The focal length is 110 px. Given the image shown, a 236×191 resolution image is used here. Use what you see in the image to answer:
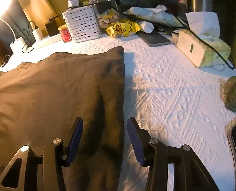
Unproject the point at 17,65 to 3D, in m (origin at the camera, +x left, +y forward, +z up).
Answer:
(0.413, 0.319, 0.124)

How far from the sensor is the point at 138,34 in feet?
0.96

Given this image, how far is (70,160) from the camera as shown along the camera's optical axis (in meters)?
0.07

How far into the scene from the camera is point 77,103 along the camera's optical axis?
0.16 m

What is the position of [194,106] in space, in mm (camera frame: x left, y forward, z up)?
(-116, 142, -18)

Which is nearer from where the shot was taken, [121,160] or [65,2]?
[121,160]

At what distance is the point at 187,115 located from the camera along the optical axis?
0.449 feet

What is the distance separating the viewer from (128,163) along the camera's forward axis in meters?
0.11

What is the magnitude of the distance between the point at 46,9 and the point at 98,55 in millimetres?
353

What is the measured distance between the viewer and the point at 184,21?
0.27m

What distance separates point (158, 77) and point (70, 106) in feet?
0.49

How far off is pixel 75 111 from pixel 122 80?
8.6 cm

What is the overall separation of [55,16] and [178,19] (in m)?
0.46

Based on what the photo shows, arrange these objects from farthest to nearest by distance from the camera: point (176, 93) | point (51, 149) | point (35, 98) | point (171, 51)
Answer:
1. point (171, 51)
2. point (35, 98)
3. point (176, 93)
4. point (51, 149)

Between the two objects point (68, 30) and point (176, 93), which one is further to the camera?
point (68, 30)

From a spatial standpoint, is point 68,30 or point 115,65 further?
point 68,30

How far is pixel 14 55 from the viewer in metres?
0.37

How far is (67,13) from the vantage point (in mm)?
243

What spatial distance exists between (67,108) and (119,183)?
126 mm

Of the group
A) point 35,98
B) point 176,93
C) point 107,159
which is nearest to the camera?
point 107,159

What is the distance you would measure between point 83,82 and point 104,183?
0.16 meters

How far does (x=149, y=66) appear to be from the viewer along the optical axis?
0.682 feet

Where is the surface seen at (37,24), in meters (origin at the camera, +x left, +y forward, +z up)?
(0.350, 0.334, 0.320)
